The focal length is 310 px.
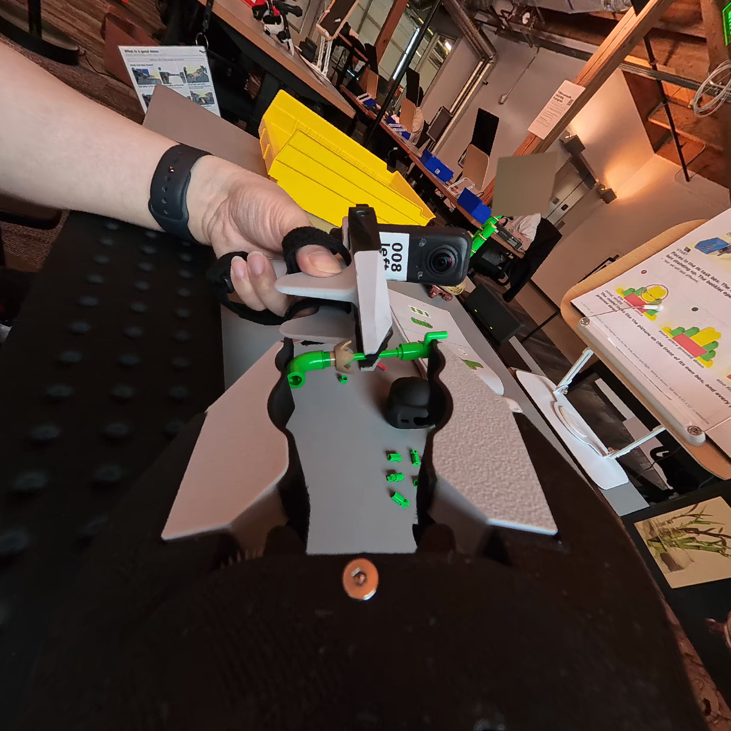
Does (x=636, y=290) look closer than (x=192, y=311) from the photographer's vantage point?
No

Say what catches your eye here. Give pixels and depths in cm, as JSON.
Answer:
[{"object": "green stem", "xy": [389, 353], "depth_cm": 13.4}, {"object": "grey table", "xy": [348, 455], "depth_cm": 23.8}]

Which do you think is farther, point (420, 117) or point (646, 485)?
point (420, 117)

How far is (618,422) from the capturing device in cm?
349.1

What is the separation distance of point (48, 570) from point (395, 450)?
0.698 feet

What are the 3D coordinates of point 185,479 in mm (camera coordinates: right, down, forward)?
(-42, 26, 71)

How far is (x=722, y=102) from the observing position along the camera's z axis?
319.9 centimetres

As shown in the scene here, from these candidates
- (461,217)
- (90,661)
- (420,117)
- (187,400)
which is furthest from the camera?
(420,117)

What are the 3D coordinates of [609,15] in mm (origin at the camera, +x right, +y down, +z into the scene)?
(2908, -4173, 3651)

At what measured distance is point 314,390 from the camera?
0.857 feet

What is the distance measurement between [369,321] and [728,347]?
521 millimetres

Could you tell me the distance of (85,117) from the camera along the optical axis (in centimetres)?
19.5

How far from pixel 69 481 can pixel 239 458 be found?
0.344 feet

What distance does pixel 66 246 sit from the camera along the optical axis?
0.196 m

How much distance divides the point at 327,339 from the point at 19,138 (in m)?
0.226

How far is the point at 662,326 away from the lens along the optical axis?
43.1 centimetres

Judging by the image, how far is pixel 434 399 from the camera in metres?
0.107

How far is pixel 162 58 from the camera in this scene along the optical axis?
1.137 meters
